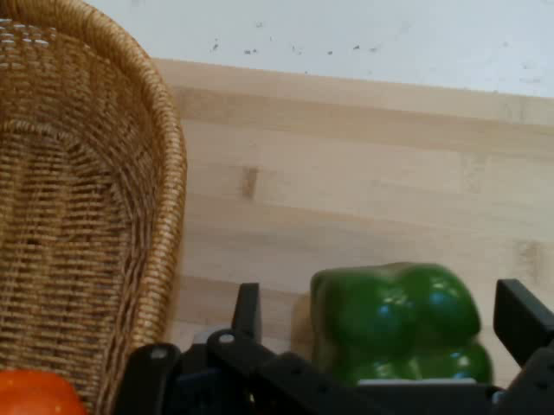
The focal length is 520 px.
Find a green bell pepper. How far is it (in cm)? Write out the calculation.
Location: (393, 320)
Opposite edges: (313, 325), (480, 321)
Size in pixels = √((480 − 313)² + (325 − 321)²) = 167 px
Physical size ≈ 6.3 cm
Distance = focal length × physical size / size in pixels = 520 × 6.3 / 167 = 19.6 cm
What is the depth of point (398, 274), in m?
0.194
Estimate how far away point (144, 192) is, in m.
0.282
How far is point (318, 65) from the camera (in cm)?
33.0
